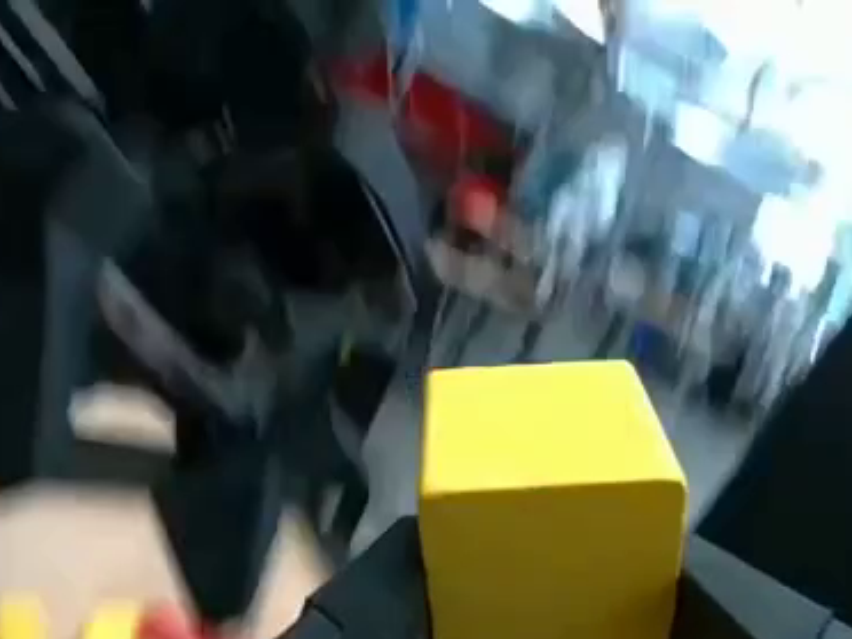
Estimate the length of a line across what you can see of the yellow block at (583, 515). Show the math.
Real size ≈ 3.0 cm
Opposite edges: (419, 525), (682, 510)
Size in pixels = √((682 − 419)² + (525 − 510)²) = 263 px
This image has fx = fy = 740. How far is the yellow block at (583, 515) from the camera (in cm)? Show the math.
Distance = focal length × real size / size in pixels = 740 × 3.0 / 263 = 8.4 cm
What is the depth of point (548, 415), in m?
0.097
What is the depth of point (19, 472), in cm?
13.2
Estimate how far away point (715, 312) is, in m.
4.803
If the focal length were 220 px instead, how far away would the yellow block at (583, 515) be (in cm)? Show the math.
Distance = focal length × real size / size in pixels = 220 × 3.0 / 263 = 2.5 cm
